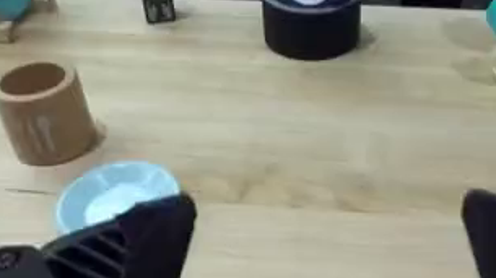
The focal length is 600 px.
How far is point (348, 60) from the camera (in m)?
0.554
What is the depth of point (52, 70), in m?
0.439
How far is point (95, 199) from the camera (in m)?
0.406
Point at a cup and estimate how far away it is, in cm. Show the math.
Pixel: (44, 111)
Edge pixels: (27, 64), (62, 162)
Span in pixels = √((62 − 27)² + (162 − 64)²) = 104 px
Actual span ≈ 7.7 cm
Distance = focal length × actual span / span in pixels = 600 × 7.7 / 104 = 44.4 cm
